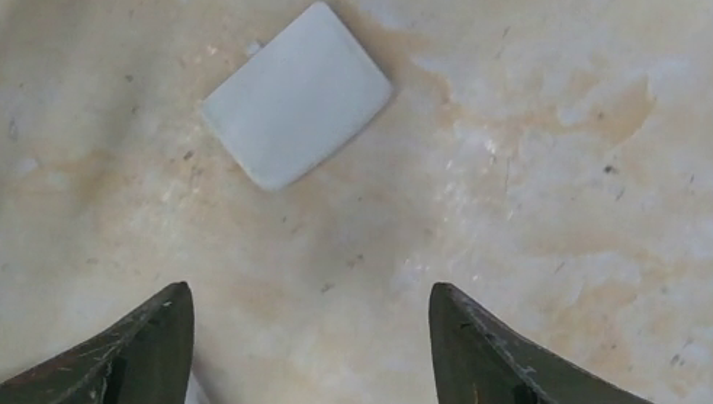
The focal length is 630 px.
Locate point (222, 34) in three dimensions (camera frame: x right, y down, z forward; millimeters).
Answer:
(-39, -48, 180)

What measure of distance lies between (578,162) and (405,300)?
0.226 ft

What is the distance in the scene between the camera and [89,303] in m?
0.203

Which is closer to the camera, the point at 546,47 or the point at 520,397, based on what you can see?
the point at 520,397

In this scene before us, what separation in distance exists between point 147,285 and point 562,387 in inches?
5.89

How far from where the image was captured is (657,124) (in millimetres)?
192

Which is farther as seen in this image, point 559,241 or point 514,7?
point 559,241

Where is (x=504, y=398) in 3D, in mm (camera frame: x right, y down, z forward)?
(22, 29, 92)

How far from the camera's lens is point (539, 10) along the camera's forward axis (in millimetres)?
181

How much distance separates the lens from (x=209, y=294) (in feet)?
0.668

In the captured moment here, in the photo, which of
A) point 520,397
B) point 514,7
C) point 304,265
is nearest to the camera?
point 520,397

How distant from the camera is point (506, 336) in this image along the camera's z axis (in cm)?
11.0

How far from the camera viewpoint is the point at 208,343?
0.685ft

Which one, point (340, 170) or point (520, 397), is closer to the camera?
point (520, 397)

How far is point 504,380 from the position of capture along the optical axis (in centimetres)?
9.3

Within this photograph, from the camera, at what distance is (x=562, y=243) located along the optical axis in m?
0.202

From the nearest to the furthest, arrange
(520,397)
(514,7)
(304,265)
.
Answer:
1. (520,397)
2. (514,7)
3. (304,265)

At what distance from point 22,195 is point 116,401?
12.8 centimetres

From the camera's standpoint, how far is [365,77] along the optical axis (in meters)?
0.181

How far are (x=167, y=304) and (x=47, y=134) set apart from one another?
0.312 feet

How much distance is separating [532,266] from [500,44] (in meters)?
0.071

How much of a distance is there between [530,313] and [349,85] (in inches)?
3.78

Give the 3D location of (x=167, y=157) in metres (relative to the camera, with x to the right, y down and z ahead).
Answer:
(-0.058, -0.014, 0.190)
